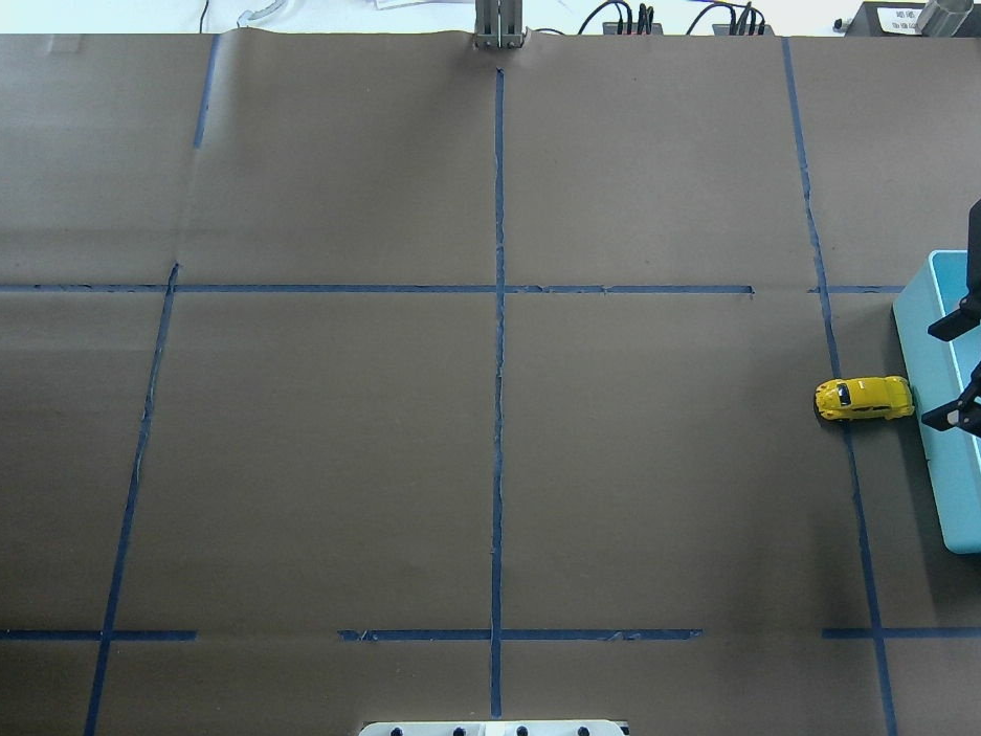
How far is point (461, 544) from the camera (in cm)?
79.0
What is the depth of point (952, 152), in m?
0.98
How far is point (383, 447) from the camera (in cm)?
82.7
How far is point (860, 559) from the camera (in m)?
0.79
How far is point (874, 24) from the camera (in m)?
1.10
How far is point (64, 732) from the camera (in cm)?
71.6
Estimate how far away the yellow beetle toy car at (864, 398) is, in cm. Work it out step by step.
Actual size ≈ 10.5 cm
Opposite edges: (816, 398), (912, 398)
Size in pixels = 912 - 816 = 96 px
Focal length ≈ 730 px
Depth = focal length × actual size / size in pixels = 730 × 10.5 / 96 = 79.8 cm
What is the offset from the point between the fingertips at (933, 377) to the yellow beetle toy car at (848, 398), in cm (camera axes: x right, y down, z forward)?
0.8, 2.3, 18.0
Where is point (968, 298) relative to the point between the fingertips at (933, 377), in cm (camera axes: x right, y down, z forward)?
1.8, -6.6, -2.0
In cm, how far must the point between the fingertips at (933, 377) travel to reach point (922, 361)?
21.4
